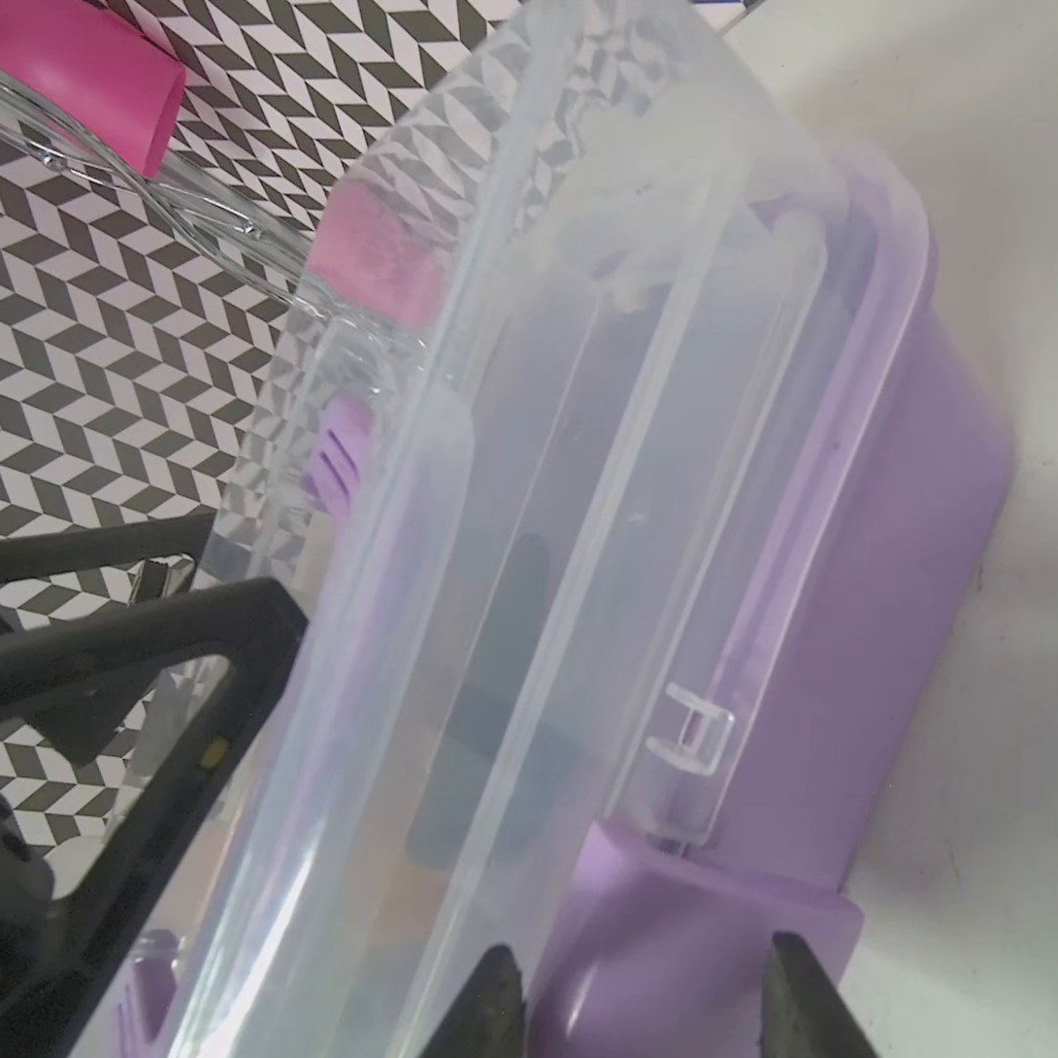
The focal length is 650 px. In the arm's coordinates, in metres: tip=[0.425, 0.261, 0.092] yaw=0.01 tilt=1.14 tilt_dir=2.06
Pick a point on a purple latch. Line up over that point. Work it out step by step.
Purple latch: at (691, 939)
Spot straight below the gripper: (610, 970)
Offset right in the image ≈ 0.006 m
Offset up in the image ≈ 0.004 m
Image right, in the arm's axes = (cos(yaw), sin(yaw)) = (cos(0.01), sin(0.01)) = (1.000, 0.010)
Image up, in the arm's axes = (-sin(yaw), cos(yaw)) = (-0.010, 1.000)
Move = offset right · image right + offset up · image up = 0.006 · (1.000, 0.010) + 0.004 · (-0.010, 1.000) = (0.006, 0.004) m
New position = tip + move = (0.425, 0.261) + (0.006, 0.004) = (0.431, 0.265) m
Distance to move = √(0.006² + 0.004²) = 0.007 m
Lined up to begin with (within 0.02 m)? 0.007 < 0.02, so yes
